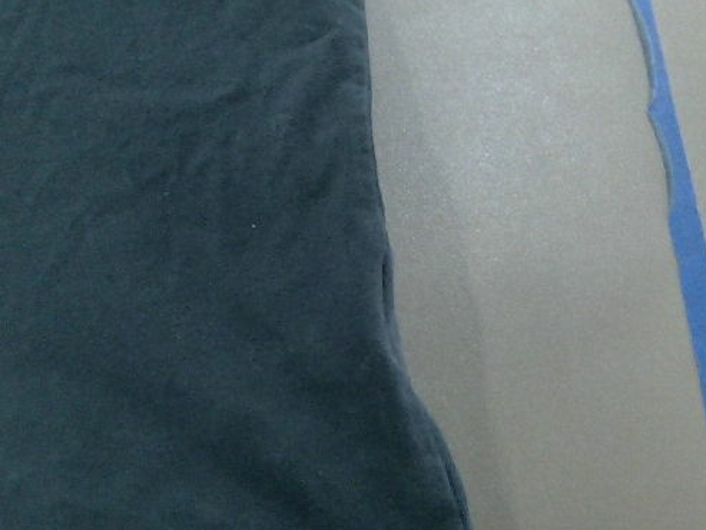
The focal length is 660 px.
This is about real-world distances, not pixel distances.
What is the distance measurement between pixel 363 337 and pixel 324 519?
0.158 feet

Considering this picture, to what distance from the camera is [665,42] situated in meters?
0.233

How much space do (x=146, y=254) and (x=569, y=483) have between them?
14.2 centimetres

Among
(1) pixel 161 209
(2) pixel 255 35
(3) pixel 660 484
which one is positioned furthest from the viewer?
(2) pixel 255 35

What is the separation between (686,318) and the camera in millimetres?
189

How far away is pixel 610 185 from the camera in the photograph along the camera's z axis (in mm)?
211

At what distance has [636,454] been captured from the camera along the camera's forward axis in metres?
0.175

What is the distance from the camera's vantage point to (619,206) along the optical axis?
0.207m

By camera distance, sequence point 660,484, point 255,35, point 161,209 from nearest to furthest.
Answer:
point 660,484 → point 161,209 → point 255,35

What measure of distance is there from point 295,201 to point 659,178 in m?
0.116

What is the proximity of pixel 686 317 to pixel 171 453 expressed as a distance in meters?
0.152

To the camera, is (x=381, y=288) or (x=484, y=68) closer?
(x=381, y=288)

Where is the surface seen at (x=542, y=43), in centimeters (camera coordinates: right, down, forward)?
(6.7, -7.9, 23.8)

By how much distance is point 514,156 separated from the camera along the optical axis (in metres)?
0.218

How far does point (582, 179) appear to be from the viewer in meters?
0.212

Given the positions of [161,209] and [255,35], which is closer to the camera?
[161,209]

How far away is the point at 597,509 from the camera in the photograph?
0.170 meters

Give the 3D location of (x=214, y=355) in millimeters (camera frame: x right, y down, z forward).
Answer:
(-40, 26, 191)

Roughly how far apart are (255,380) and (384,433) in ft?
0.132

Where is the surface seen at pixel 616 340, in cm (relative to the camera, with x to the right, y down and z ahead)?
(7.6, 2.2, 18.9)

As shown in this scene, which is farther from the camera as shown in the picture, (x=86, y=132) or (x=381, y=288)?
(x=86, y=132)

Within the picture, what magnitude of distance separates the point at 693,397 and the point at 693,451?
1.5cm

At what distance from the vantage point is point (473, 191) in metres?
0.214
